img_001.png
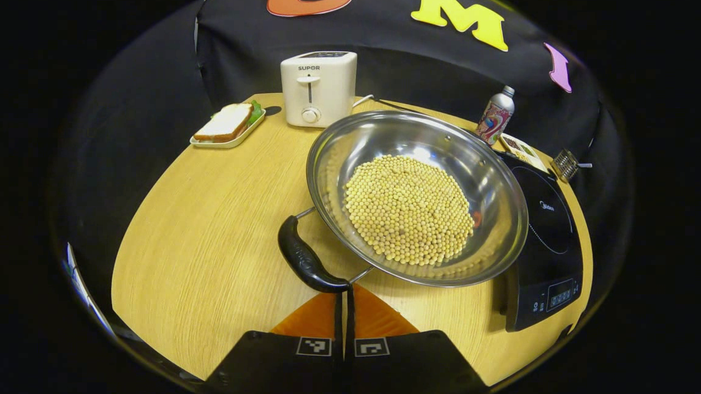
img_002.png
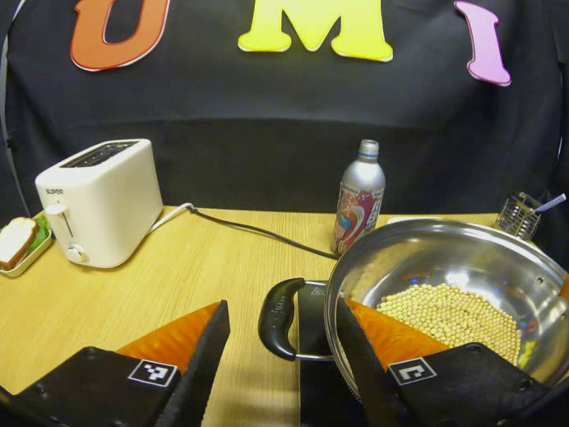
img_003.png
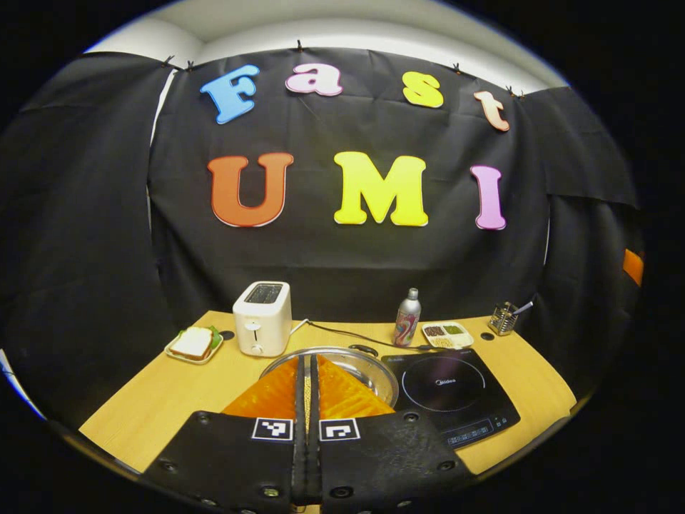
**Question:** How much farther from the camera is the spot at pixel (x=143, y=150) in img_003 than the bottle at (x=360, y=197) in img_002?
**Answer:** 226 millimeters.

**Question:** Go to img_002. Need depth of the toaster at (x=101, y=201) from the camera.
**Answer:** Around 278 millimeters.

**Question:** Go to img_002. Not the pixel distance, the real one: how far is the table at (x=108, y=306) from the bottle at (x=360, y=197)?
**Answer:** Around 354 millimeters.

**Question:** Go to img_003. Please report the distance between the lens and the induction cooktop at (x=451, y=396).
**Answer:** Around 311 millimeters.

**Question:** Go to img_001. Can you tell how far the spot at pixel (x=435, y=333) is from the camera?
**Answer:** Around 64 millimeters.

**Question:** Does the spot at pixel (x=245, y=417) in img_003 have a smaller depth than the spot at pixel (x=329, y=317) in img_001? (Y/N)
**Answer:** Y.

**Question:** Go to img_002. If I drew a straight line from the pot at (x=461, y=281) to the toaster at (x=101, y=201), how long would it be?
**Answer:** Around 439 millimeters.

